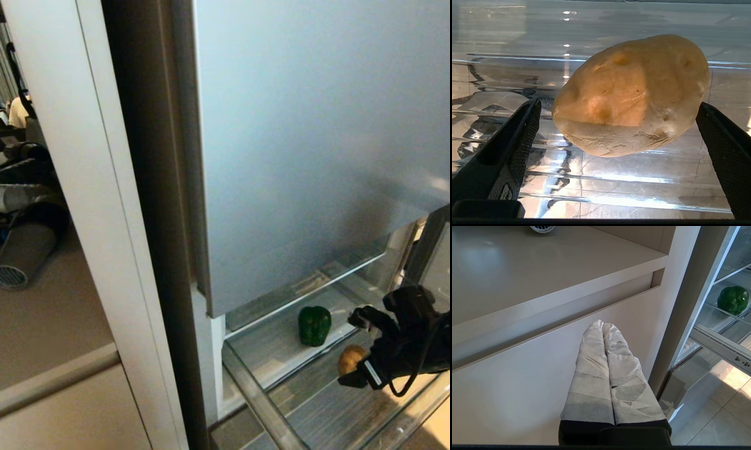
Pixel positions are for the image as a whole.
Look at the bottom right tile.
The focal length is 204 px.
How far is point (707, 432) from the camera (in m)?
1.282
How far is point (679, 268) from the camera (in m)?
0.327
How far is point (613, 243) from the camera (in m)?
0.320
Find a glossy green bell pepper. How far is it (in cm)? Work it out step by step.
Position in the image: (733, 300)
Opposite edges: (727, 311), (739, 286)
Size in the image = sqrt((739 - 727)^2 + (311 - 286)^2) = 28 px
Actual size ≈ 8.1 cm
Distance from the camera = focal length * actual size / size in the image = 204 * 8.1 / 28 = 59.0 cm
